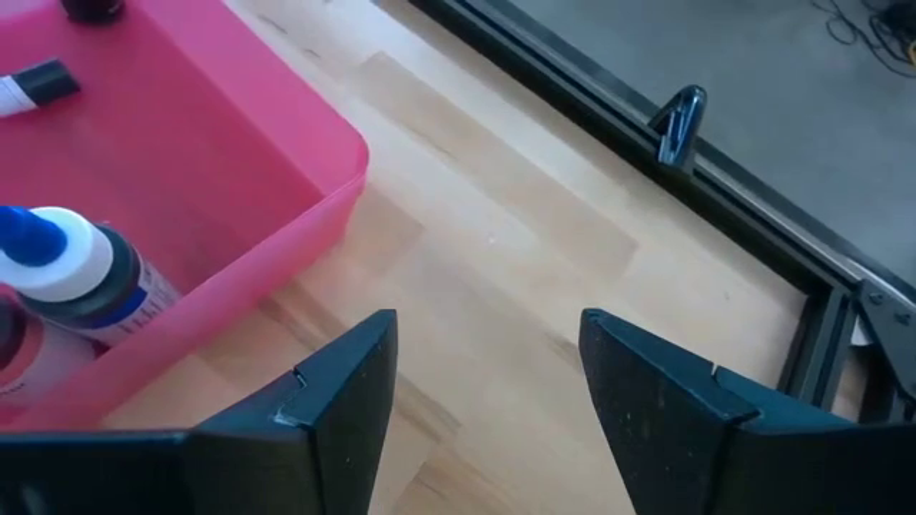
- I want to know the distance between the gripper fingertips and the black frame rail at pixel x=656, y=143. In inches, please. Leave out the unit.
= 10.7
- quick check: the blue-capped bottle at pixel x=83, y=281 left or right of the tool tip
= left
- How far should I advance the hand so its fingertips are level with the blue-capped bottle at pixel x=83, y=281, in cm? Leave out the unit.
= 3.6
